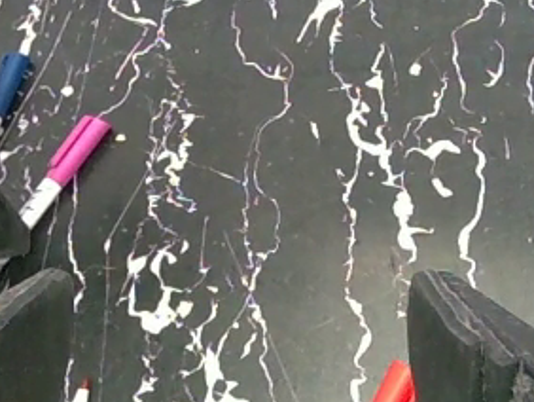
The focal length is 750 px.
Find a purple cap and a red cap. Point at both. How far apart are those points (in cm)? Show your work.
Purple cap: at (91, 131), depth ≈ 38.3 cm
Red cap: at (394, 401), depth ≈ 29.4 cm
Offset across the image ≈ 18.2 cm
Depth offset = 38.3 − 29.4 = 8.9 cm
Straight-line distance = √(offset across the image² + depth offset²) = √(18.2² + 8.9²) = 20.3 cm
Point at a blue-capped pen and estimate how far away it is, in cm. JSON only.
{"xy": [10, 71], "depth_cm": 41.1}
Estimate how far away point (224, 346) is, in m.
0.328
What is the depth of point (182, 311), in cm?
33.9
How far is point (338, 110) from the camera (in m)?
0.371
